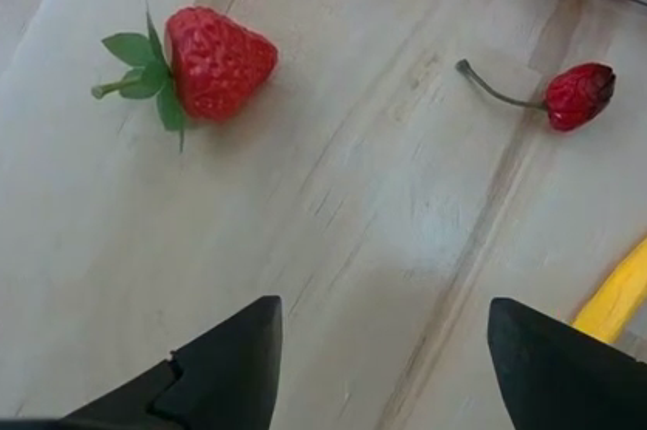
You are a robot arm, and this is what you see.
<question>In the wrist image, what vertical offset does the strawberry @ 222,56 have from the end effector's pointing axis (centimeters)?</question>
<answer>The TCP, moving up or down in the tool frame to center on the strawberry @ 222,56, needs to go 5.3 centimetres up.</answer>
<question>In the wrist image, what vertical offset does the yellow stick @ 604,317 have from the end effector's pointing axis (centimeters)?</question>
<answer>The TCP, moving up or down in the tool frame to center on the yellow stick @ 604,317, needs to go 2.7 centimetres down.</answer>
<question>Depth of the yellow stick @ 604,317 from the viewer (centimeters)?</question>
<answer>Relative to the camera, the yellow stick @ 604,317 sits at a depth of 16.3 centimetres.</answer>
